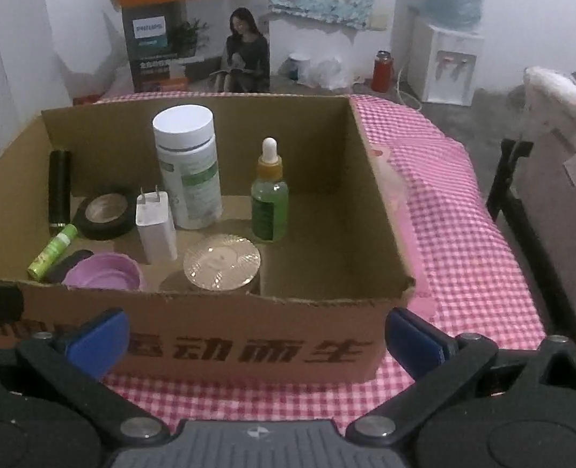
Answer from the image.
Going by depth from the camera, is the red flask at pixel (381,70) the nearer one relative to the green stick at pixel (52,253)? Write 1 for yes and 0 for no.
Answer: 0
What's the camera depth reading for the tablecloth at pixel (460,257)? Answer in centimetres. A rough figure will do. Digits only.
Answer: 34
Estimate how far from the lens the green dropper bottle at pixel (268,192) is. Answer in centimetres. A rough figure will do. Digits only.
Answer: 32
Am I right that the white-capped bottle at pixel (189,171) is closer to the camera than the open cardboard box at pixel (174,334), or not? Write 1 for yes and 0 for no.
Answer: 0
Work out how far the purple dish at pixel (104,272) is from the camera's viewpoint. Answer in centimetres. A rough figure will do. Digits only.
Answer: 31
What's the distance to the spot at pixel (37,208) from the camera position? Answer in centimetres. A rough figure will do. Digits only.
Answer: 32
By how much does the camera's distance to the white charger plug at pixel (155,228) exceed its distance to the spot at pixel (199,349)? Answer in centimetres. A rough figure will do. Digits only.
Answer: 9
Please report the distance between the lens and the black tube at pixel (59,185). Answer in centimetres. A rough figure will do. Digits only.
Answer: 34
